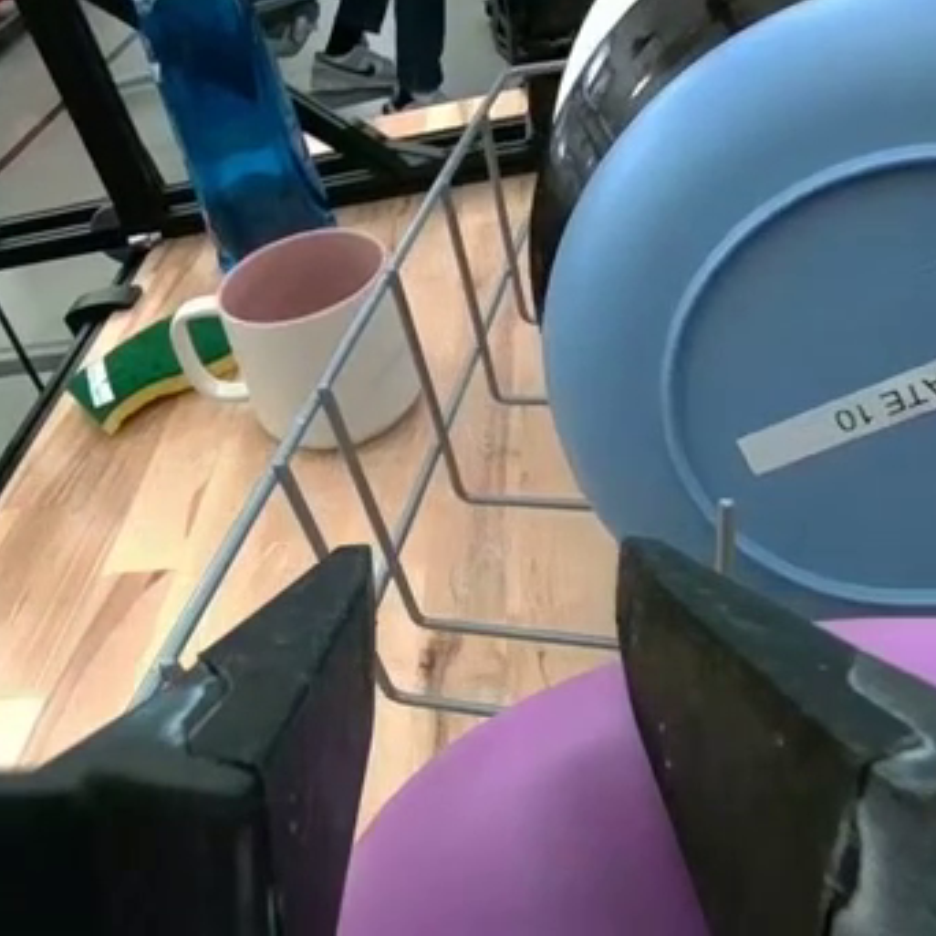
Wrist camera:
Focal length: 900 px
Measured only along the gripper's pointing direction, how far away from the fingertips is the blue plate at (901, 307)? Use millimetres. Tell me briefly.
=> I'd say 112 mm.
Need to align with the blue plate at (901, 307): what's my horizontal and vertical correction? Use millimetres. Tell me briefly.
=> 103 mm to the right and 12 mm up, roughly.
